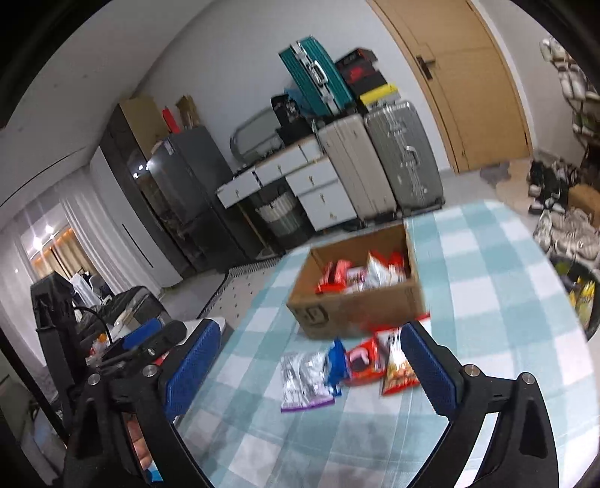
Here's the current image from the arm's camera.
- whats closer to the camera the orange packet at pixel x=396, y=369 or the silver packet at pixel x=303, y=378
A) the orange packet
B) the silver packet
- A
- What's the range from the camera to the blue packet at pixel x=338, y=363?
A) 313 mm
B) 211 mm
C) 142 mm
- A
- how far away is the box at pixel x=355, y=304 from the camera in this shot
A) 1463 mm
B) 341 mm
C) 706 mm
- B
- Depth to the spot at x=424, y=261, please.
A) 138 mm
B) 253 mm
C) 462 mm
- C
